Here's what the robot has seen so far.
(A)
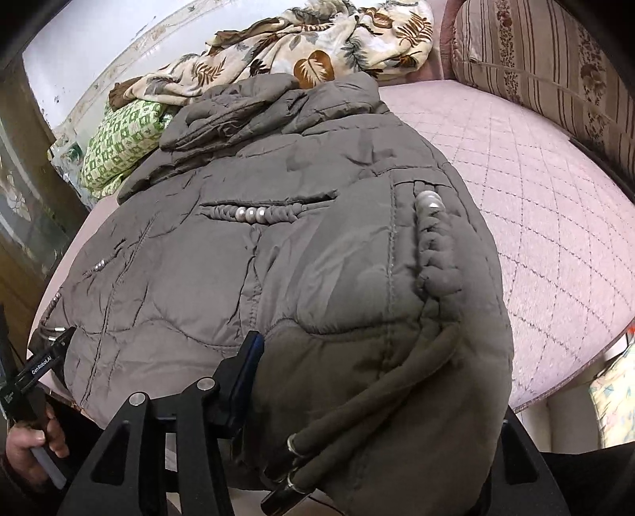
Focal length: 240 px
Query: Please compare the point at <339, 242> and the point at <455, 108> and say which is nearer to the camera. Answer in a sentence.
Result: Pretty sure it's the point at <339, 242>.
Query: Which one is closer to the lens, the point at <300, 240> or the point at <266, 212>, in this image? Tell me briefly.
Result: The point at <300, 240>, I think.
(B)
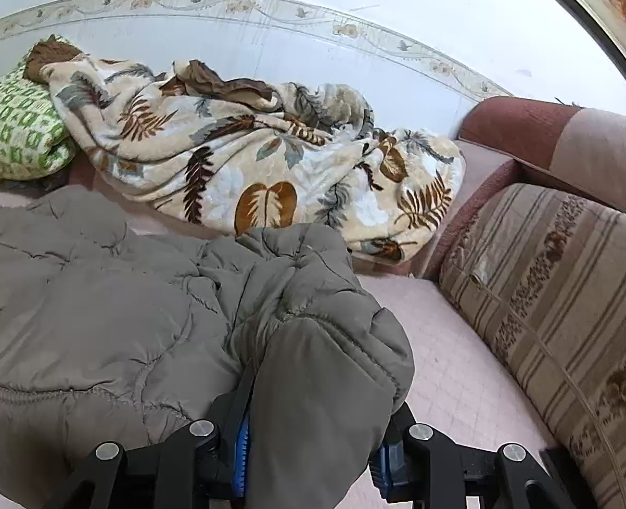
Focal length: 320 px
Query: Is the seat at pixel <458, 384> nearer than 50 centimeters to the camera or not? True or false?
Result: true
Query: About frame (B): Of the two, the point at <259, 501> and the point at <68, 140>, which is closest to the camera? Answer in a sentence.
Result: It looks like the point at <259, 501> is nearer.
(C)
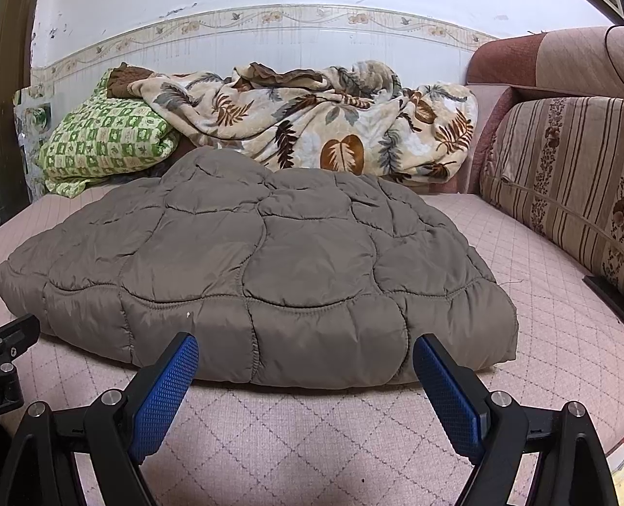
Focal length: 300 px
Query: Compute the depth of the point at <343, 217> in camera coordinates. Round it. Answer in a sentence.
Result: The camera is 28 centimeters from the point at <343, 217>.
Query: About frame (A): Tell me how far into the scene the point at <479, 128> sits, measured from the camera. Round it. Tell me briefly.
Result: Approximately 23 centimeters.
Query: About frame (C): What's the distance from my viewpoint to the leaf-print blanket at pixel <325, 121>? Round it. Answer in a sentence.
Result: The depth is 71 centimeters.
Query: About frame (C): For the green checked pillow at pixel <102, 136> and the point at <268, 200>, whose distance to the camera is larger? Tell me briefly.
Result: the green checked pillow at pixel <102, 136>
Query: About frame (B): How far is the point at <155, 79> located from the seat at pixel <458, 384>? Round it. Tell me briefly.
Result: Best guess: 89 centimeters.
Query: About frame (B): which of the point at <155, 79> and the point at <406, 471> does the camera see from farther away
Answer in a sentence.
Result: That's the point at <155, 79>.
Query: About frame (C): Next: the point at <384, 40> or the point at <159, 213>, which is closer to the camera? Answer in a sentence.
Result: The nearer one is the point at <159, 213>.
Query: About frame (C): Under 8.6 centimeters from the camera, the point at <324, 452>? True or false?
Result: false
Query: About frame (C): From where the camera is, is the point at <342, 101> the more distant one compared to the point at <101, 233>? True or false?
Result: true
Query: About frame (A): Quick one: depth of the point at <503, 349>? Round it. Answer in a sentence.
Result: It's 5 centimeters away.
